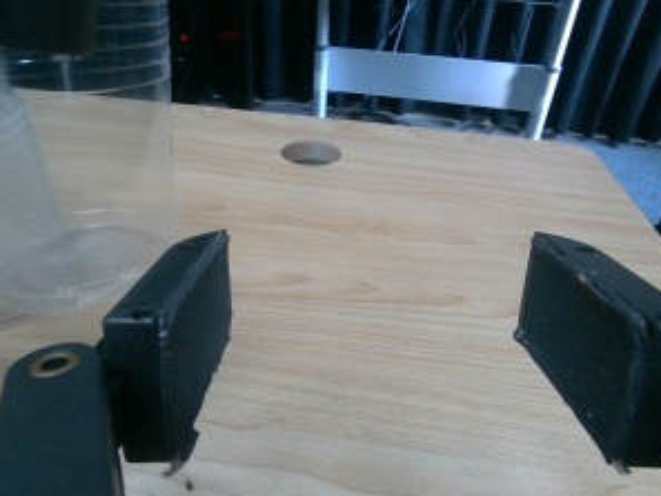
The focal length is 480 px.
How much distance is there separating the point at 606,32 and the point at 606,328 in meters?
2.160

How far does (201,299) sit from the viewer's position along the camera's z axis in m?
0.086

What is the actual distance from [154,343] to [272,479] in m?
0.123

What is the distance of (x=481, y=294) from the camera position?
261mm

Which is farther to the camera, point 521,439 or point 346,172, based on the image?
point 346,172

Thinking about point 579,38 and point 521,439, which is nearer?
point 521,439

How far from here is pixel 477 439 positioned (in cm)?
18.9

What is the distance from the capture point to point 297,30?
2058 millimetres

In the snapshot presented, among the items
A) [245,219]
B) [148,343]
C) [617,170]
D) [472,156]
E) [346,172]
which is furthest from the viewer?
[617,170]

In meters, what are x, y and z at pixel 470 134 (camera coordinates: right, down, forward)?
(0.132, -0.107, 0.454)

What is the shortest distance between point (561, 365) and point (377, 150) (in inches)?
13.48

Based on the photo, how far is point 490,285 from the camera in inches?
10.58

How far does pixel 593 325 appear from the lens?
7.7cm

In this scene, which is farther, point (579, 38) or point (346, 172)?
point (579, 38)

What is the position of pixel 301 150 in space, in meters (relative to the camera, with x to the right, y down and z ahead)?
(-0.025, -0.086, 0.424)

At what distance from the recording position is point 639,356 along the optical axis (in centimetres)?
6.7

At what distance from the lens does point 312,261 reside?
0.278 metres

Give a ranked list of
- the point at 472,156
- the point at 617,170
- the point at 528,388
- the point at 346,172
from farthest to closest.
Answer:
the point at 617,170
the point at 472,156
the point at 346,172
the point at 528,388

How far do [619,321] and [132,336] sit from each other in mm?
71

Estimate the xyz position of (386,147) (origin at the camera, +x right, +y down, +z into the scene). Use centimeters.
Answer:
(4.8, -8.7, 41.8)

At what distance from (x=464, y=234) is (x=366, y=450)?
169 mm

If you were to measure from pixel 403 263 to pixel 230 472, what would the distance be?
0.152 metres

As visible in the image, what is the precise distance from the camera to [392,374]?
0.213m
